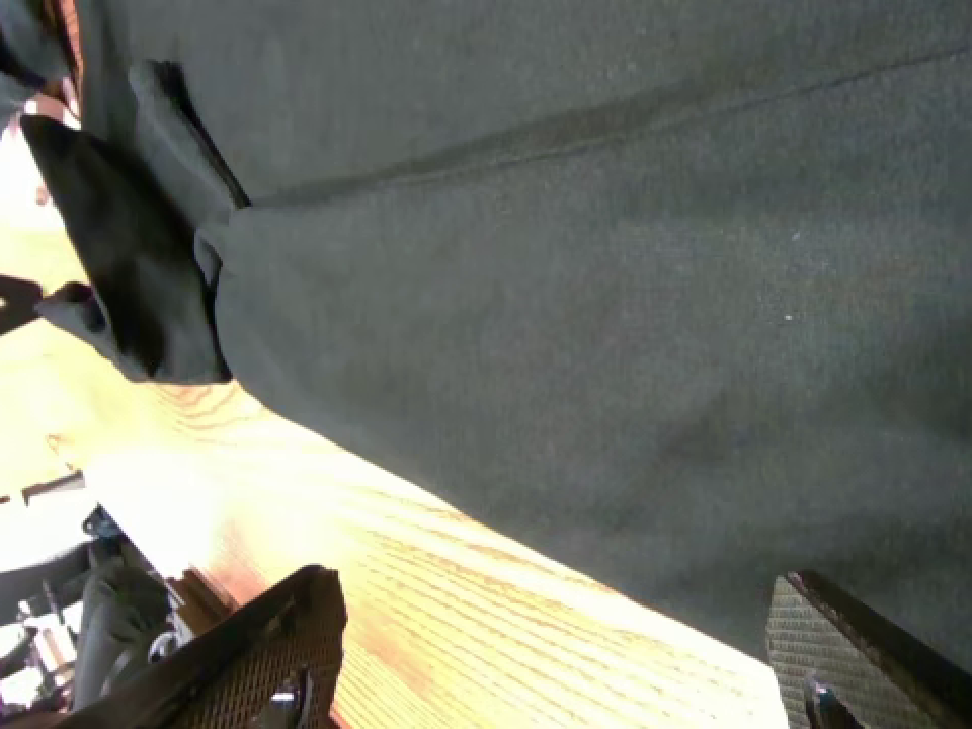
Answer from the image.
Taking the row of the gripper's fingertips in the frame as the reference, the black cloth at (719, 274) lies above it.
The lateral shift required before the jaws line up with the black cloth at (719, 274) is 3.5 centimeters to the right.
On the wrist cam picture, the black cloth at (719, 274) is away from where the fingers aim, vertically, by 2.9 centimeters up.
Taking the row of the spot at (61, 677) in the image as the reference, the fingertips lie above it.
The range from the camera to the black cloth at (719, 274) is 14.2 centimeters.
